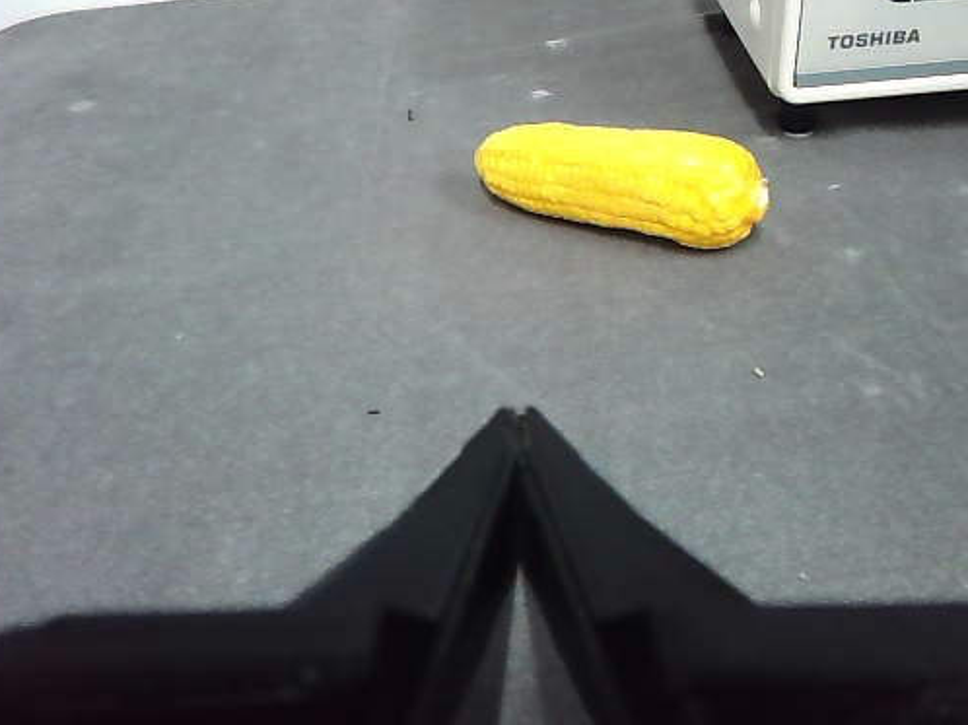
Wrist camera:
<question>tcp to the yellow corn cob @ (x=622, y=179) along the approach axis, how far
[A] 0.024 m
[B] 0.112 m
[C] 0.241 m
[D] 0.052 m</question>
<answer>C</answer>
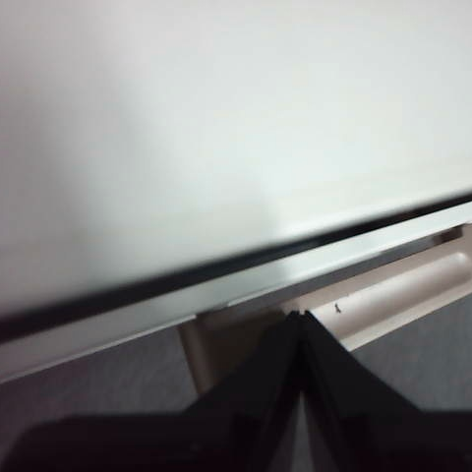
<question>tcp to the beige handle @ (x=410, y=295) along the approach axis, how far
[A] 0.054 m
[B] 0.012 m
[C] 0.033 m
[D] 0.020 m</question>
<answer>C</answer>
